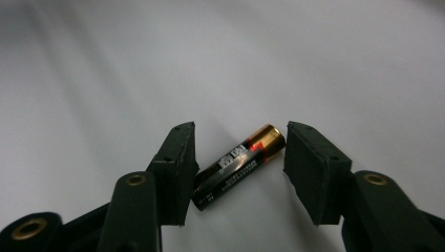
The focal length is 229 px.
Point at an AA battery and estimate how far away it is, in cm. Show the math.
Location: (239, 166)
Edges: (227, 154), (244, 177)
Span in the image = sqrt((244 - 227)^2 + (177 - 154)^2) = 29 px
True span ≈ 1.2 cm
Depth = focal length * true span / span in the image = 229 * 1.2 / 29 = 9.5 cm
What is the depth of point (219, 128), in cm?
12.1
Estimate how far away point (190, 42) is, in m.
0.152
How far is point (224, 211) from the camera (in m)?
0.103
